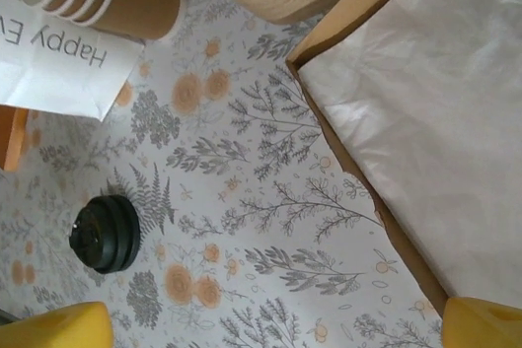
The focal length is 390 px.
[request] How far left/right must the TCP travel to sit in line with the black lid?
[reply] left by 7.0 inches
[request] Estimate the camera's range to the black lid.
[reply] ~16.1 inches
